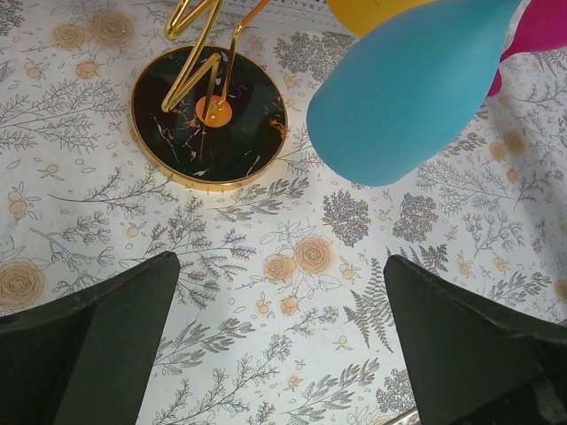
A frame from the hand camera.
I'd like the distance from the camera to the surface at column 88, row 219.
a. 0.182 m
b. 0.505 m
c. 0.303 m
c. 0.303 m

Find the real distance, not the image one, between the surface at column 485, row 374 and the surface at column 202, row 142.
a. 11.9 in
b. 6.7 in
a. 11.9 in

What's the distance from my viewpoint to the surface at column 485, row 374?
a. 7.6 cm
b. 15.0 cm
a. 7.6 cm

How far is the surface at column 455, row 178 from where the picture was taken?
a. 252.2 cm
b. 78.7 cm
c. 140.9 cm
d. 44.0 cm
d. 44.0 cm

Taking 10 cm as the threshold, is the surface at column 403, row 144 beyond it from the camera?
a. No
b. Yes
b. Yes

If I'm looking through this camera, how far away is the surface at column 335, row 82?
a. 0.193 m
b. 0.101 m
a. 0.193 m

